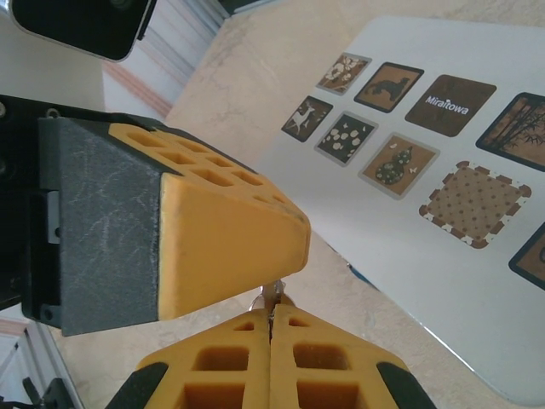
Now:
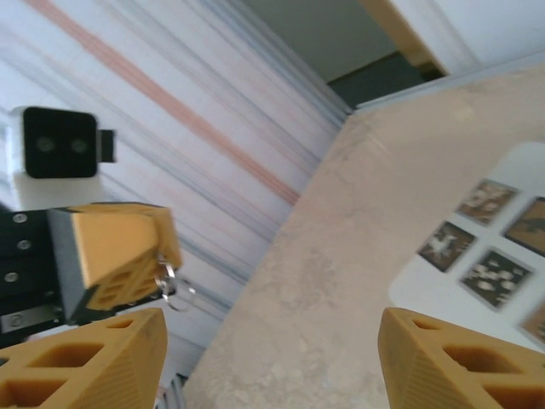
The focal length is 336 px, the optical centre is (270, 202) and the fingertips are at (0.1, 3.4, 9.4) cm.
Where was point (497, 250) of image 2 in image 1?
[349, 114]
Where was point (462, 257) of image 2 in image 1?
[320, 125]
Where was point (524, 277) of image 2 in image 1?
[368, 132]
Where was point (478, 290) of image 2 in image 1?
[331, 151]
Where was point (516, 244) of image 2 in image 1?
[364, 105]
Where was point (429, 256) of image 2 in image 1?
[291, 130]
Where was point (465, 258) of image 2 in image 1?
[322, 126]
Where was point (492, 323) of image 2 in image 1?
[339, 175]
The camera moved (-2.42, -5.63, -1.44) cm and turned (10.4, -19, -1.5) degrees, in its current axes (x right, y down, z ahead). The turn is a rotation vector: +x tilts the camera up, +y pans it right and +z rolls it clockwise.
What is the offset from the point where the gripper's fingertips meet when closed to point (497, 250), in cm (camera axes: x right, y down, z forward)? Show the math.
Same point in image 1: (349, 114)
Lens distortion: small
Corrected for the turn = (349, 114) rotated by (-10.4, 19, 1.5) degrees = (479, 173)
Parallax in y = 173 − 250 = -77 px
Pixels from centre = 173 − 202 = -29 px
Depth = (focal length × move down − pixels from centre × move ahead) / parallax = (336 × (-5.63) − (-29) × (-1.44)) / (-77) = (-1891.68 − 41.76) / (-77) = -1933.44 / (-77) = 25.1 cm
Right of the camera ≈ 17.2 cm
Down from the camera ≈ 3.7 cm
From the fingertips = (right, down, depth) − fingertips = (17.2, 3.7, 25.1) − (0.1, 3.4, 9.4) = (17.1, 0.3, 15.7) cm
Between the fingers? no
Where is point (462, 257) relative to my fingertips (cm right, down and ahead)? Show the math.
Same point in image 1: (320, 125)
Lens distortion: small
Corrected for the turn = (320, 125) rotated by (-10.4, 19, 1.5) degrees = (443, 186)
Parallax in y = 186 − 257 = -71 px
Pixels from centre = 186 − 202 = -16 px
Depth = (focal length × move down − pixels from centre × move ahead) / parallax = (336 × (-5.63) − (-16) × (-1.44)) / (-71) = (-1891.68 − 23.04) / (-71) = -1914.72 / (-71) = 27.0 cm
Right of the camera ≈ 15.6 cm
Down from the camera ≈ 4.5 cm
From the fingertips = (right, down, depth) − fingertips = (15.6, 4.5, 27.0) − (0.1, 3.4, 9.4) = (15.5, 1.1, 17.6) cm
Between the fingers? no
